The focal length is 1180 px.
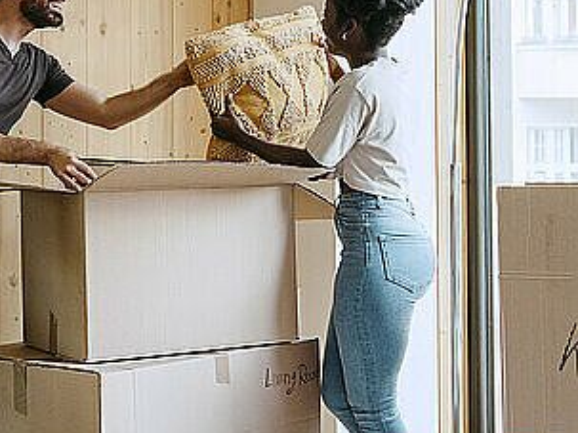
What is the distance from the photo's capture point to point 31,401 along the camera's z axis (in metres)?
2.38

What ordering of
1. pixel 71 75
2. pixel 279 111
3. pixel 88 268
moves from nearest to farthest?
pixel 88 268 → pixel 279 111 → pixel 71 75

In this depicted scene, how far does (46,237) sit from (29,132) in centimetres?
98

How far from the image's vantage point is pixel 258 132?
8.87 feet

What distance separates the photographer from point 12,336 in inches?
133

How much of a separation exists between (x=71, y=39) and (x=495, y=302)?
1492 mm

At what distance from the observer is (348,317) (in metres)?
2.60

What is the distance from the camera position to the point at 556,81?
3.46 m

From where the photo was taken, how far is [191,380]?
2.40 m

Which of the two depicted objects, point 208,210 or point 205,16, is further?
point 205,16

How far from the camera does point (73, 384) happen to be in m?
2.28

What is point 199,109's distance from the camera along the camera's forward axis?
12.5ft

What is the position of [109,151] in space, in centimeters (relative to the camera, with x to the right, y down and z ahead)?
(-55, -20, 359)

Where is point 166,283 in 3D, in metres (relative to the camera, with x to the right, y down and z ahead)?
(-0.25, 0.14, 2.41)

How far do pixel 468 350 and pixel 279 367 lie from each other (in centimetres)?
125

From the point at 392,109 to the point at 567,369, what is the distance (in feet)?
4.08

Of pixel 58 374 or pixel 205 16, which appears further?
pixel 205 16

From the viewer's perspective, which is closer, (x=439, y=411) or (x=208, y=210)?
(x=208, y=210)

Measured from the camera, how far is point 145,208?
7.76 ft

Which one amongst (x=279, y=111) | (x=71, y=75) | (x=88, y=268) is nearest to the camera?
(x=88, y=268)

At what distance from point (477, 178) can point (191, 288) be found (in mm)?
1457

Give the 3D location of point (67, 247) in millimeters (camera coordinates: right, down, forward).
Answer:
(-444, 62, 2358)

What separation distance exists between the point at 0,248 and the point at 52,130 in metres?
0.38
